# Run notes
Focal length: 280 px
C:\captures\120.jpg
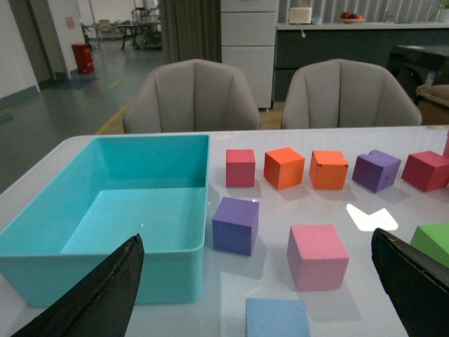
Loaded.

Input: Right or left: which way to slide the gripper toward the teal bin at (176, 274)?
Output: Left
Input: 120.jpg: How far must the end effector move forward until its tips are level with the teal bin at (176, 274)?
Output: 14.1 centimetres
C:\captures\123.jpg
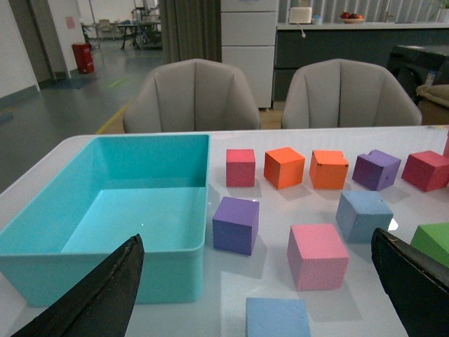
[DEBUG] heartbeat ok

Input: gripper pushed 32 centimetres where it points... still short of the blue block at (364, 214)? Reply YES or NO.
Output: NO
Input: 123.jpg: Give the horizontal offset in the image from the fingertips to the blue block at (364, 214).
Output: 19.9 centimetres to the right
